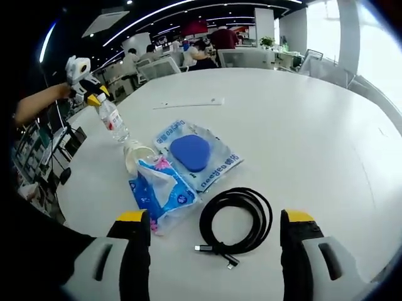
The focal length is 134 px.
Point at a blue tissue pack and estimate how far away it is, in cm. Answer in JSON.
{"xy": [162, 192], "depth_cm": 18.3}
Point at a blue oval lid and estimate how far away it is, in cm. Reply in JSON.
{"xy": [196, 153], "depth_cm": 28.3}
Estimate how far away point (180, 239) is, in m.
0.189
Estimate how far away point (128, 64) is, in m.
2.318
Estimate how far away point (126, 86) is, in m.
2.930
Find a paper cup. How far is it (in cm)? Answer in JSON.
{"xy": [137, 155], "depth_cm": 25.1}
